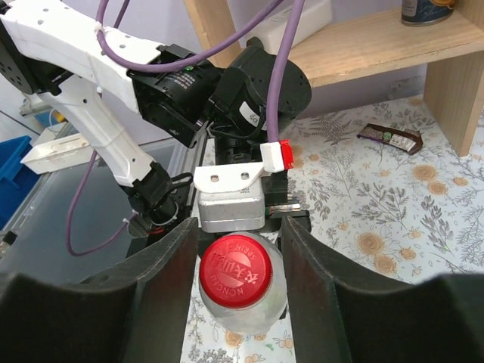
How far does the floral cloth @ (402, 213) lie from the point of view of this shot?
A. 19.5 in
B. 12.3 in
A
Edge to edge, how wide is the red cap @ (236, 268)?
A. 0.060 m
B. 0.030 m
B
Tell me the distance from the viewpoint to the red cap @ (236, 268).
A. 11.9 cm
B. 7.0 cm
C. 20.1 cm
A
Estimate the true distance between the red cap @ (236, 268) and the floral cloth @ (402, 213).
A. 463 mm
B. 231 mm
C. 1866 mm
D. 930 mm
A
